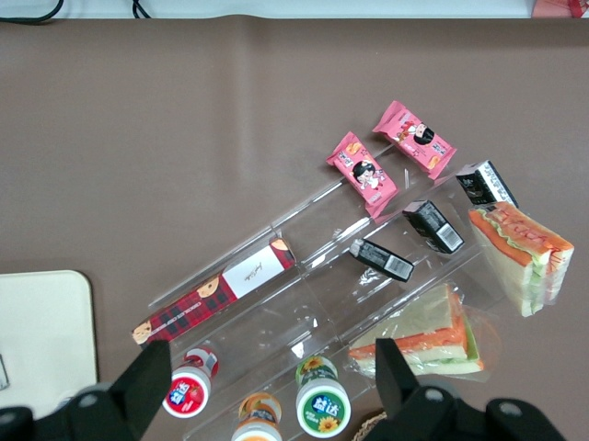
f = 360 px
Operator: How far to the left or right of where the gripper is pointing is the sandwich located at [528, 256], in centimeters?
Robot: right 23.6 cm
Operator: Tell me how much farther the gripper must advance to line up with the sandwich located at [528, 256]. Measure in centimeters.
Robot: 19.4 cm
